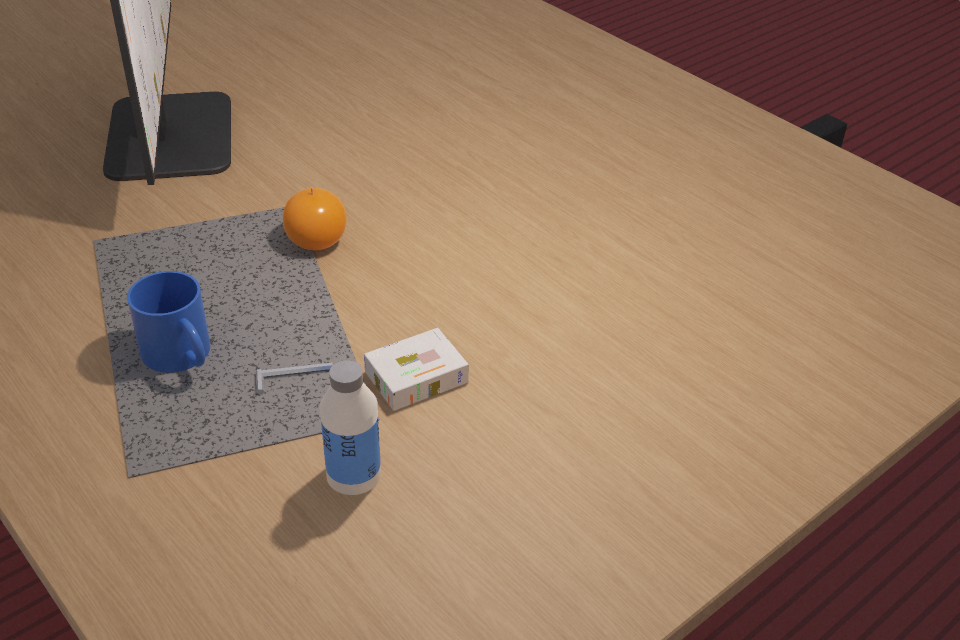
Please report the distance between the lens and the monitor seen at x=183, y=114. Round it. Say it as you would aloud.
one hundred sixty centimetres

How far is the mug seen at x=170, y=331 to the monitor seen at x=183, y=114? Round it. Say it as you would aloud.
fifty-five centimetres

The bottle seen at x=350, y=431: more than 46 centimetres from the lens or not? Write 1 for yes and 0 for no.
1

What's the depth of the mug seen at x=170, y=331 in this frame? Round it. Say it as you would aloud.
one hundred sixteen centimetres

